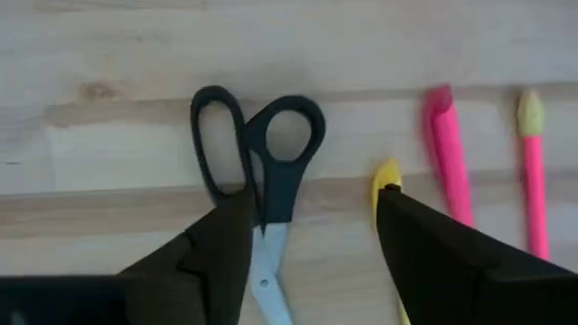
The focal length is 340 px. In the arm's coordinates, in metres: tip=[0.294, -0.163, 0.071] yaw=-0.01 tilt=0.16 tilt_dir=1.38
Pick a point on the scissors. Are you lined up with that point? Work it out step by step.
Scissors: pixel (282, 172)
Going straight down, the gripper lands at: (294, 145)
Offset right in the image ≈ -0.007 m
Offset up in the image ≈ -0.012 m
Image right, in the arm's axes = (cos(yaw), sin(yaw)) = (cos(-0.01), sin(-0.01)) = (1.000, -0.010)
Image up, in the arm's axes = (-sin(yaw), cos(yaw)) = (0.010, 1.000)
Move = offset right * image right + offset up * image up = -0.007 * (1.000, -0.010) + (-0.012) * (0.010, 1.000) = (-0.007, -0.012) m
Goal = tip + move = (0.294, -0.163) + (-0.007, -0.012) = (0.287, -0.175) m
Distance to move = sqrt((-0.007)^2 + (-0.012)^2) = 0.014 m
Lined up (within 0.02 m)? 0.014 < 0.02, so yes
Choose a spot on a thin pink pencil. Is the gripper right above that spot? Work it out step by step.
Thin pink pencil: pixel (532, 113)
Going straight down, the gripper lands at: (294, 145)
Offset right in the image ≈ 0.128 m
Offset up in the image ≈ 0.017 m
Image right, in the arm's axes = (cos(yaw), sin(yaw)) = (cos(-0.01), sin(-0.01)) = (1.000, -0.010)
Image up, in the arm's axes = (-sin(yaw), cos(yaw)) = (0.010, 1.000)
Move = offset right * image right + offset up * image up = 0.128 * (1.000, -0.010) + 0.017 * (0.010, 1.000) = (0.128, 0.016) m
Goal = tip + move = (0.294, -0.163) + (0.128, 0.016) = (0.422, -0.147) m
Distance to move = sqrt(0.128^2 + 0.016^2) = 0.129 m
Lined up (within 0.02 m)? 0.129 >= 0.02, so no
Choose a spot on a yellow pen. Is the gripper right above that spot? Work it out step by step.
Yellow pen: pixel (388, 175)
Going straight down, the gripper lands at: (294, 145)
Offset right in the image ≈ 0.051 m
Offset up in the image ≈ -0.016 m
Image right, in the arm's axes = (cos(yaw), sin(yaw)) = (cos(-0.01), sin(-0.01)) = (1.000, -0.010)
Image up, in the arm's axes = (-sin(yaw), cos(yaw)) = (0.010, 1.000)
Move = offset right * image right + offset up * image up = 0.051 * (1.000, -0.010) + (-0.016) * (0.010, 1.000) = (0.051, -0.017) m
Goal = tip + move = (0.294, -0.163) + (0.051, -0.017) = (0.345, -0.180) m
Distance to move = sqrt(0.051^2 + (-0.017)^2) = 0.054 m
Lined up (within 0.02 m)? 0.054 >= 0.02, so no
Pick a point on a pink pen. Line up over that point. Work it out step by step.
Pink pen: pixel (440, 127)
Going straight down, the gripper lands at: (294, 145)
Offset right in the image ≈ 0.078 m
Offset up in the image ≈ 0.010 m
Image right, in the arm's axes = (cos(yaw), sin(yaw)) = (cos(-0.01), sin(-0.01)) = (1.000, -0.010)
Image up, in the arm's axes = (-sin(yaw), cos(yaw)) = (0.010, 1.000)
Move = offset right * image right + offset up * image up = 0.078 * (1.000, -0.010) + 0.010 * (0.010, 1.000) = (0.078, 0.009) m
Goal = tip + move = (0.294, -0.163) + (0.078, 0.009) = (0.372, -0.154) m
Distance to move = sqrt(0.078^2 + 0.009^2) = 0.079 m
Already lined up (within 0.02 m)? 0.079 >= 0.02, so no
